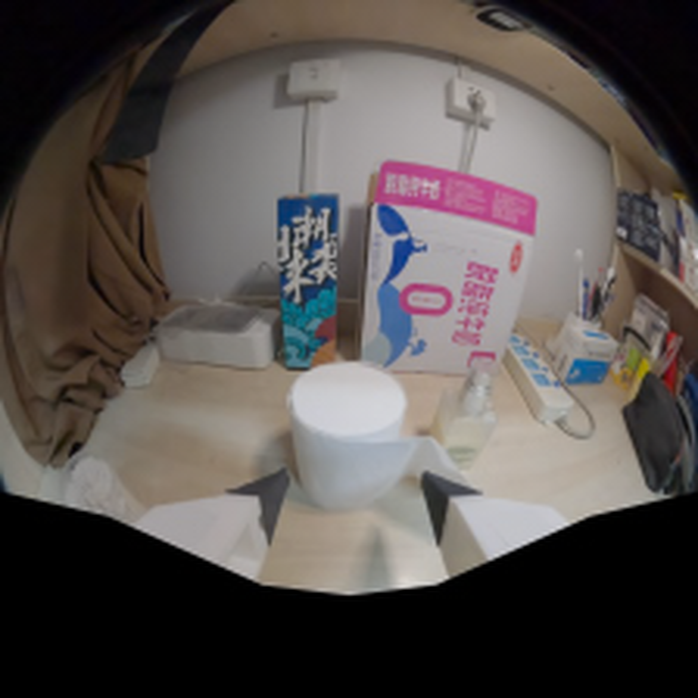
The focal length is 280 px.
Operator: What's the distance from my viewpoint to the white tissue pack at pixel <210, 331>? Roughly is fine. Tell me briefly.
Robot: It's 14 in away.
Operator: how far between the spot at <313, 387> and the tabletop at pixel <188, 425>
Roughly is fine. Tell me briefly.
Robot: Just about 8 in.
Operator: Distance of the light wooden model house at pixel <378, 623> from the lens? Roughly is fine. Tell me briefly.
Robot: This image doesn't seem to have a light wooden model house in it.
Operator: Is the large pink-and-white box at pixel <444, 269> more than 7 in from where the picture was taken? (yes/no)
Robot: Yes.
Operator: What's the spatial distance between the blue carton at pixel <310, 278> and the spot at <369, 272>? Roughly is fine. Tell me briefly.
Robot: My estimate is 3 in.
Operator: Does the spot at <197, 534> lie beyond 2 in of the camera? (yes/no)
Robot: Yes.
